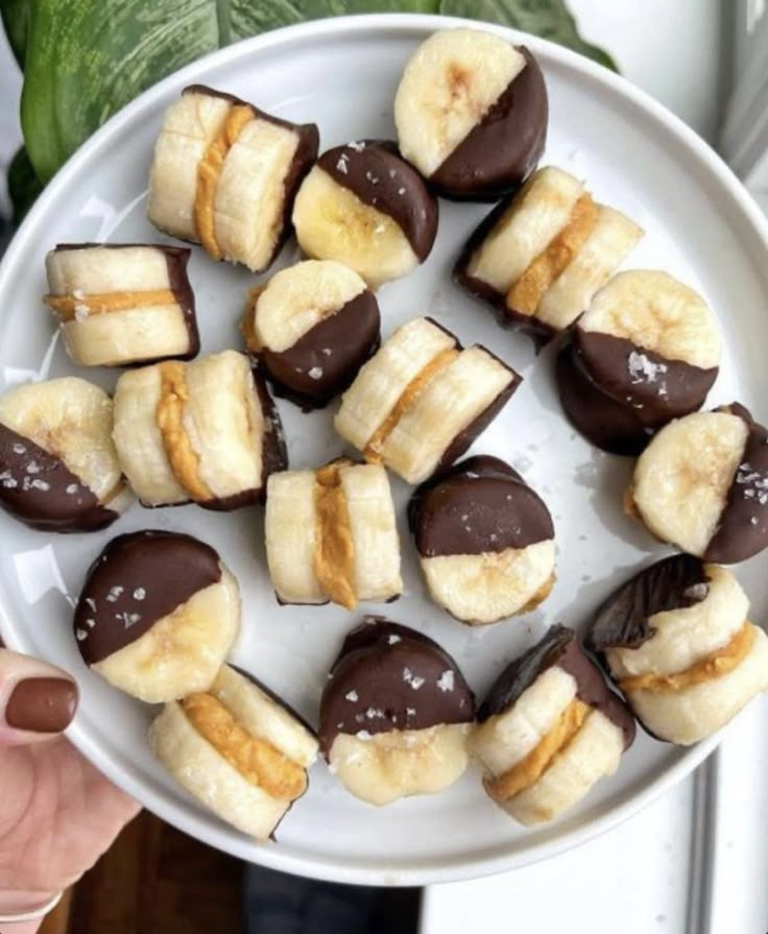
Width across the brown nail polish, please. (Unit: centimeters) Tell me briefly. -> 1.1 cm or so.
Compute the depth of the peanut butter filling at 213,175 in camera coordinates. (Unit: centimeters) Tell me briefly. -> It's about 38.5 cm away.
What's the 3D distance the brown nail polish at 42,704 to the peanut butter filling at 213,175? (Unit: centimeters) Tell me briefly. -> Somewhere around 11.5 cm.
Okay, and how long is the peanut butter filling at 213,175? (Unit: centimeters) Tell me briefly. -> I'd guess 3.0 cm.
